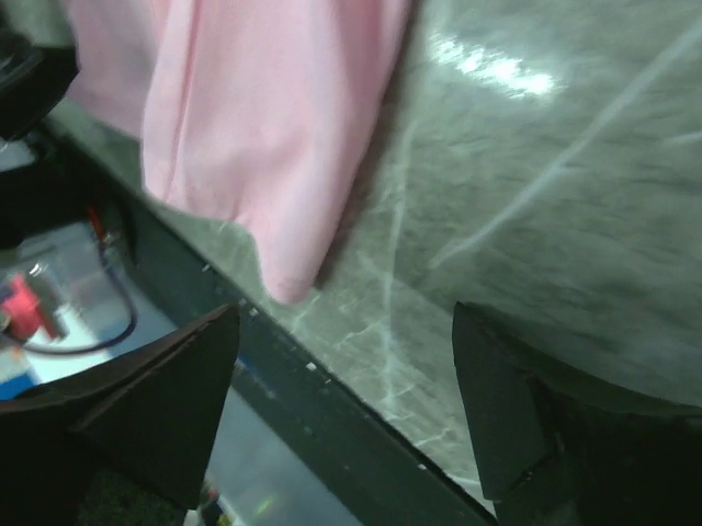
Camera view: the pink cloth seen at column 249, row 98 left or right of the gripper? Left.
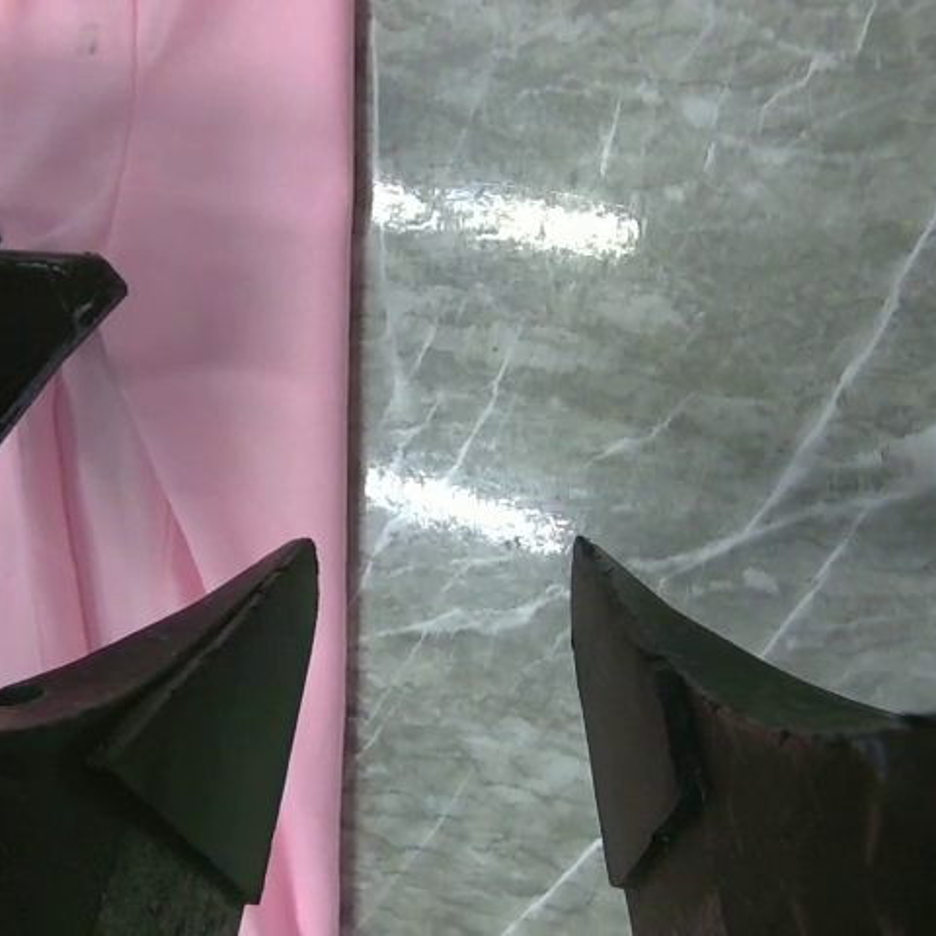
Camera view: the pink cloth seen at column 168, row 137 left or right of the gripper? Left.
